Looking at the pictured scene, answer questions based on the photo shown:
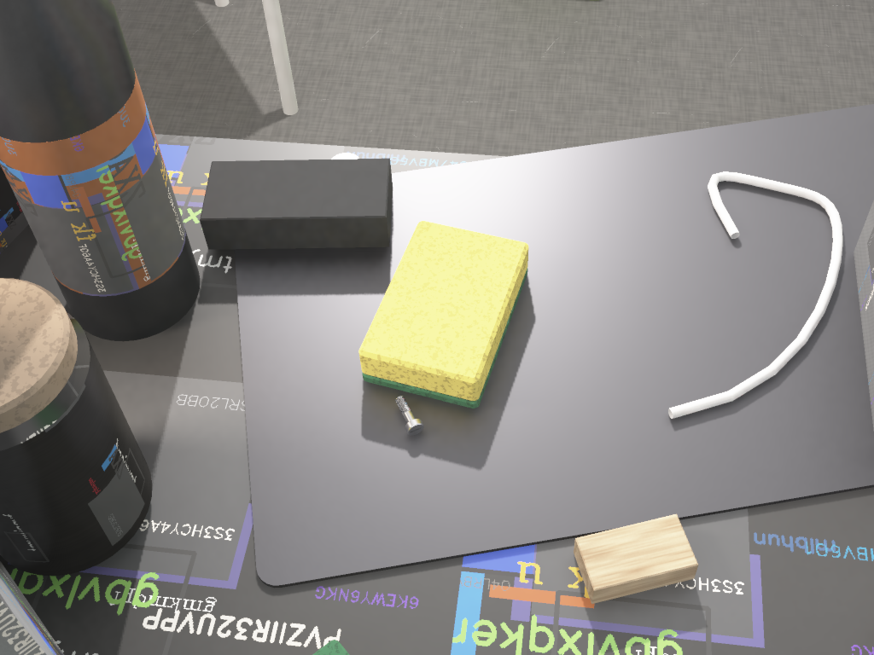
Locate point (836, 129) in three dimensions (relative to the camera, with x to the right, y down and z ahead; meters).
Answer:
(0.254, -0.127, 0.704)

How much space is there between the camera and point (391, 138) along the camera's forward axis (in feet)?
6.56

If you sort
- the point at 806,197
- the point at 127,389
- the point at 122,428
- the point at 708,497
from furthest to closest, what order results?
the point at 806,197 → the point at 127,389 → the point at 708,497 → the point at 122,428

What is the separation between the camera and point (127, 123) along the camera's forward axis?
526 millimetres

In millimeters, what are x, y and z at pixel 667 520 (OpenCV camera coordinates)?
(110, 92, 524)

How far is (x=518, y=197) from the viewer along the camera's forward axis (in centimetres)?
67.7

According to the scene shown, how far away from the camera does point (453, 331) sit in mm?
582

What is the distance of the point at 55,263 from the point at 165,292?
6.0 cm

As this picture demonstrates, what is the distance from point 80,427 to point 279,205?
218 millimetres

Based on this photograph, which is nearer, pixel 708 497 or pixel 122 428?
pixel 122 428

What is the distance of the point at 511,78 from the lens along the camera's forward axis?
82.26 inches

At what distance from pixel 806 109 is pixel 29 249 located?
1.66 metres

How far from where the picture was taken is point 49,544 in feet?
1.66

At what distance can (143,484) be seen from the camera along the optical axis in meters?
0.54

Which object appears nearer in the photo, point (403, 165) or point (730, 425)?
point (730, 425)

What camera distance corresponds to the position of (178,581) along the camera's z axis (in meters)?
0.53

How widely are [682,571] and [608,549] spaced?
0.04 meters
